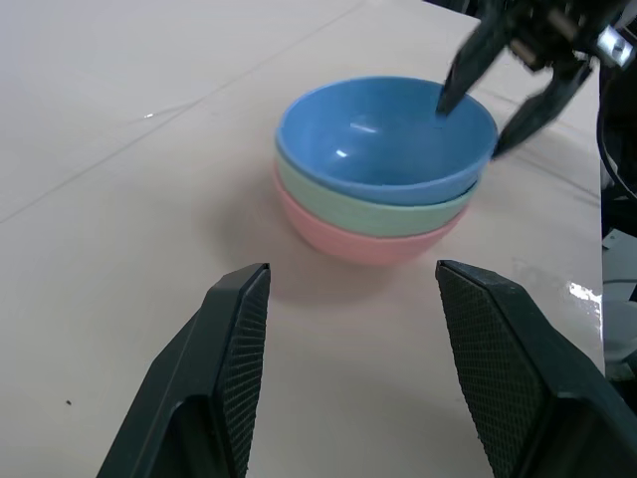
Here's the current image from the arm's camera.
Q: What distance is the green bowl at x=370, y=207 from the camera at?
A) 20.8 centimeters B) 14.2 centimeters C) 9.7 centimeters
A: A) 20.8 centimeters
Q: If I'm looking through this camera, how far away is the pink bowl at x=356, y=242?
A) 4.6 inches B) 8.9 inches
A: B) 8.9 inches
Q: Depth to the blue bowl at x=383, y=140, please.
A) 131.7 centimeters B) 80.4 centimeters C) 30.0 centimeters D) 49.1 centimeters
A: C) 30.0 centimeters
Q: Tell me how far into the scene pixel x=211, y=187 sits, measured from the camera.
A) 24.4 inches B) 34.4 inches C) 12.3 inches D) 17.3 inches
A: C) 12.3 inches
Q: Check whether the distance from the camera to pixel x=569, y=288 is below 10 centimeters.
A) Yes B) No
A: B) No
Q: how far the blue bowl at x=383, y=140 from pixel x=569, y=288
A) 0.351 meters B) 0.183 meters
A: B) 0.183 meters
